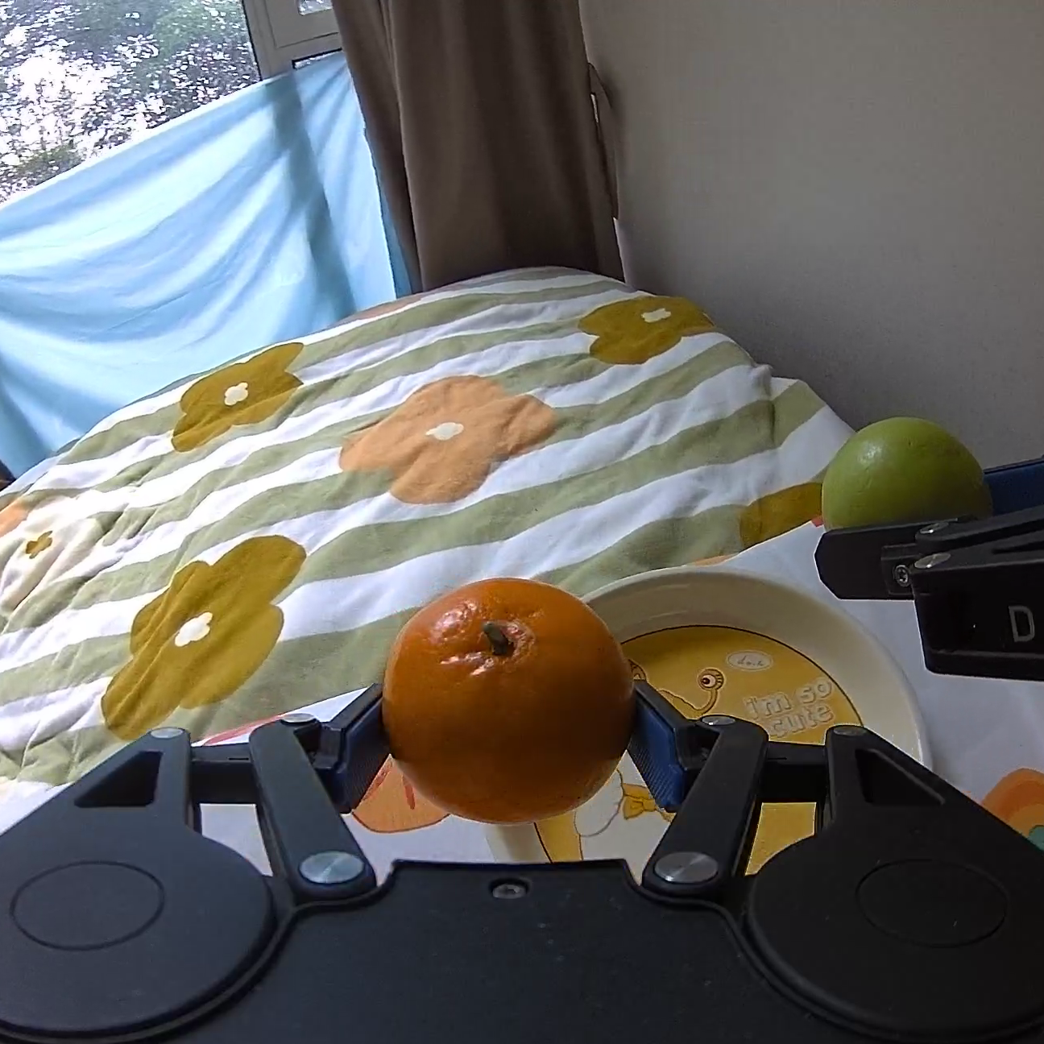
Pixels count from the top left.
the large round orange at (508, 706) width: 5.3cm.
